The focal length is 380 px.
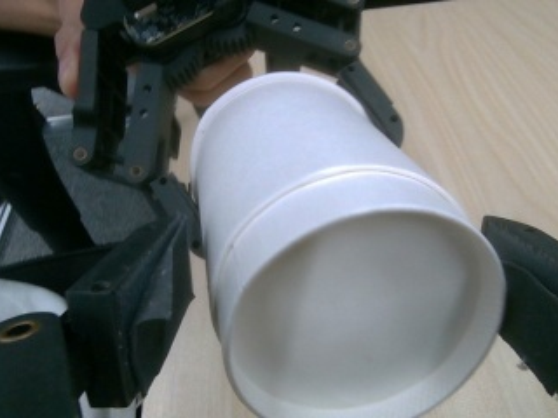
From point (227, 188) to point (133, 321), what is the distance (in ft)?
0.103

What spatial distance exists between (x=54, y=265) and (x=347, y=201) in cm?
44.3

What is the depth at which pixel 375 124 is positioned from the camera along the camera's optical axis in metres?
0.159

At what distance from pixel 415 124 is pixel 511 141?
7.3 centimetres

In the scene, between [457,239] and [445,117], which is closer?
[457,239]

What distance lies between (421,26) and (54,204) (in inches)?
16.66

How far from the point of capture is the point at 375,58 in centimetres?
35.0

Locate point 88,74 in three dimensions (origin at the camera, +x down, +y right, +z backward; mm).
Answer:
(-53, -75, -151)

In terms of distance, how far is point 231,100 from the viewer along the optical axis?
11.9 cm

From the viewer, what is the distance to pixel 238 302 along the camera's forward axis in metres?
0.066

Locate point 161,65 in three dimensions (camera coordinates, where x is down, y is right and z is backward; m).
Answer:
(-0.060, -0.049, -0.161)

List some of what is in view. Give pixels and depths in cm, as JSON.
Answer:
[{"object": "cup", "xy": [354, 321], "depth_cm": 7.3}]

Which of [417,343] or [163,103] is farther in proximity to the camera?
[163,103]

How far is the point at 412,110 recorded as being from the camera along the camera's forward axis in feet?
1.015

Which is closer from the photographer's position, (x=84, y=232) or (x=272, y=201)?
(x=272, y=201)

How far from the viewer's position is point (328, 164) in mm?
70

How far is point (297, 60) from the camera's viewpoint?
16.5cm

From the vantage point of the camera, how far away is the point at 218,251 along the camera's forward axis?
74mm
